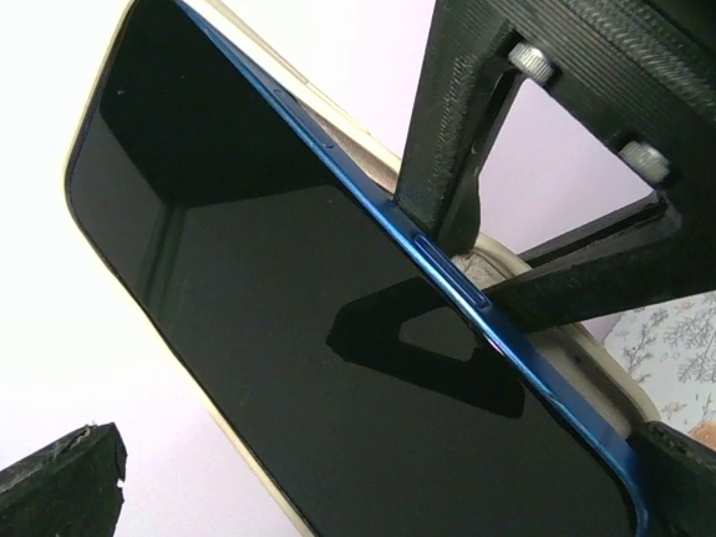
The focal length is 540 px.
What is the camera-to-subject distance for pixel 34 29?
0.35 m

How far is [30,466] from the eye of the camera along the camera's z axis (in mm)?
74

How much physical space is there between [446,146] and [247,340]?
0.07 meters

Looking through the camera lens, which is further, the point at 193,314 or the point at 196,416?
the point at 196,416

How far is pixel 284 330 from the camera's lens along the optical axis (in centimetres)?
11.7

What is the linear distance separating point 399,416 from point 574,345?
36 mm

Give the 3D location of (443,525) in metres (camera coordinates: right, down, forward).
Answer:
(0.017, 0.051, 0.107)

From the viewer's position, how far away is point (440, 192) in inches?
3.67

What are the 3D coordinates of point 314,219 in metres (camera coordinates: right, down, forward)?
(-0.008, -0.009, 0.104)

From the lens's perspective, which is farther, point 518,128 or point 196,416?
point 518,128

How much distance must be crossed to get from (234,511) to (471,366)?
41.7 cm

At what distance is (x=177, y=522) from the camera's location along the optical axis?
0.43m

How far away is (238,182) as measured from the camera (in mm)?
113

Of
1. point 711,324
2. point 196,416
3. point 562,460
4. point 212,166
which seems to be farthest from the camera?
point 711,324

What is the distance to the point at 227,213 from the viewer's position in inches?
4.60

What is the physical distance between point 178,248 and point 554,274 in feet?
0.28

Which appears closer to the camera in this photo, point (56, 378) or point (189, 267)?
point (189, 267)

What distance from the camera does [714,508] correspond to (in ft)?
0.23

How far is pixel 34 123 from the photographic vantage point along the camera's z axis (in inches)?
14.09

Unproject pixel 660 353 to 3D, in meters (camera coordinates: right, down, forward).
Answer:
(0.288, 0.081, 0.510)

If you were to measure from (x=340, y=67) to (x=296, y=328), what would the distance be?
37.3 centimetres

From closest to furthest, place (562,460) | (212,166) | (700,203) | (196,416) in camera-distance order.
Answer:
(700,203), (562,460), (212,166), (196,416)

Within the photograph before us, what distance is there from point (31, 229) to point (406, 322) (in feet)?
1.17
